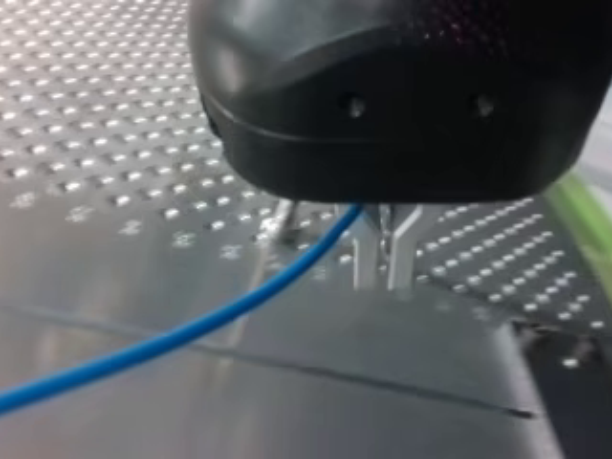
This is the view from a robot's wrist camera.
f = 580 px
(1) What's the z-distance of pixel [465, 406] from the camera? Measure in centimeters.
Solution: 21 centimeters
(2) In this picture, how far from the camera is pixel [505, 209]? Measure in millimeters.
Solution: 367 millimeters
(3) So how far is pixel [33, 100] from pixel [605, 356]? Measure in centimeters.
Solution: 30 centimeters
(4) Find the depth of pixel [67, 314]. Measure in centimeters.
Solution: 19 centimeters
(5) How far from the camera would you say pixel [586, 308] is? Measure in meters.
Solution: 0.30 meters
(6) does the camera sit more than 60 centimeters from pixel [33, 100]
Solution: no
